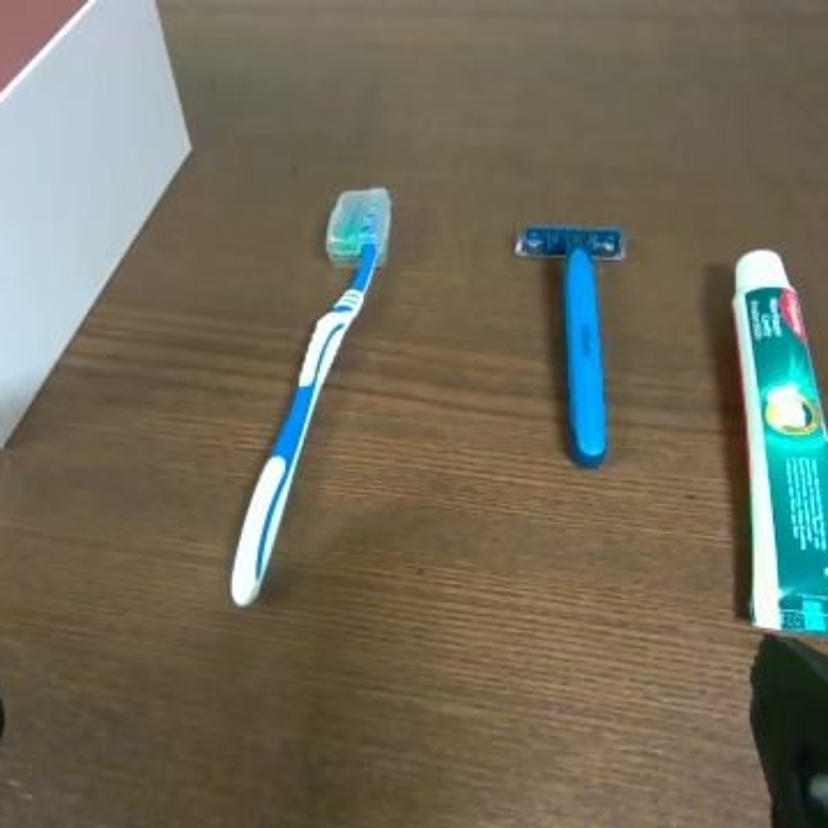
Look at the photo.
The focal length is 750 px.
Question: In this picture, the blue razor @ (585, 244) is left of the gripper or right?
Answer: The answer is right.

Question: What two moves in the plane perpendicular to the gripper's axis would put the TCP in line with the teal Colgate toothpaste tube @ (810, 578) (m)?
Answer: To center the teal Colgate toothpaste tube @ (810, 578) on the tool axis, the gripper moves 0.127 meters right and 0.058 meters down.

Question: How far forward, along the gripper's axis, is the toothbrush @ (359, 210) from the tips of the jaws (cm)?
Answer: 26.0 centimeters.

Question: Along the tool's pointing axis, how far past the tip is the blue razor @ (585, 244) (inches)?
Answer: Looks like 9.3 inches.

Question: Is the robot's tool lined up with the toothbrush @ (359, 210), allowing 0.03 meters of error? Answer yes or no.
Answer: yes

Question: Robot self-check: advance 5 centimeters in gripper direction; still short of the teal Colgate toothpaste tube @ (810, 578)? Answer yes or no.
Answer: yes

